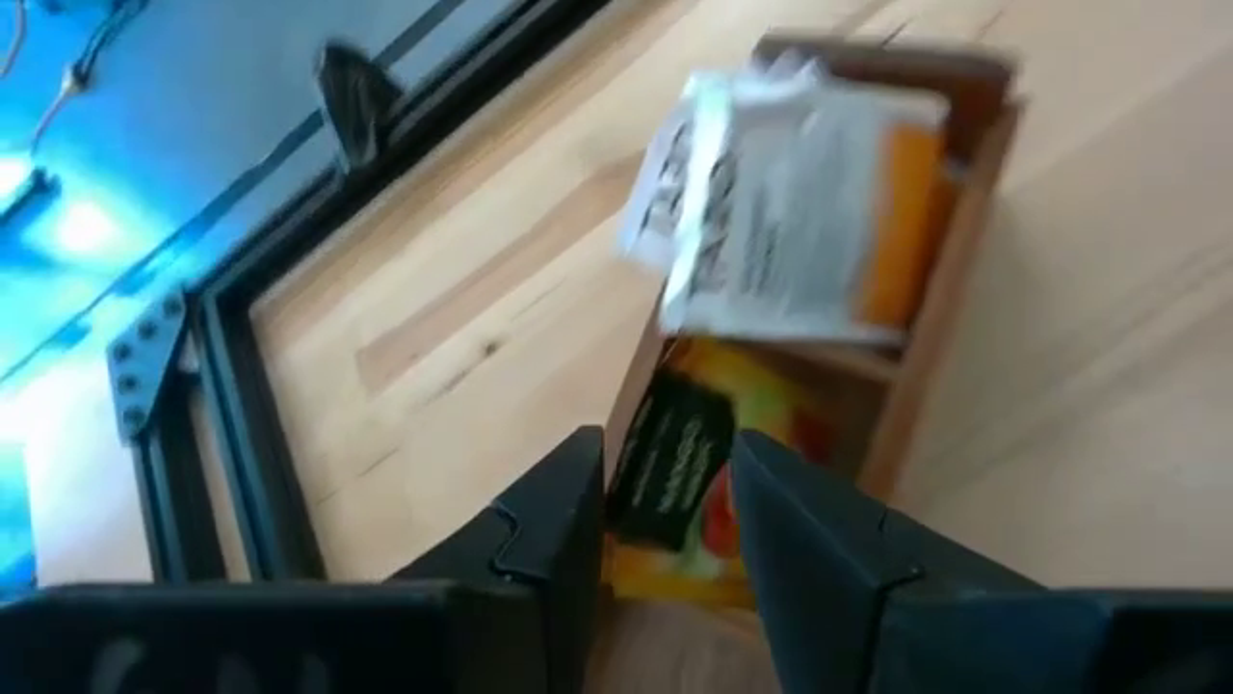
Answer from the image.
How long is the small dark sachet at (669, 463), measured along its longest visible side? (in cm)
4.4
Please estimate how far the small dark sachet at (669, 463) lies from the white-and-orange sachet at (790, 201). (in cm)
7.3
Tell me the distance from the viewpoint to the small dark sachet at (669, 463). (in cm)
16.2
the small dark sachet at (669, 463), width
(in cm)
2.5
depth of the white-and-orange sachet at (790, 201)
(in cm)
15.5
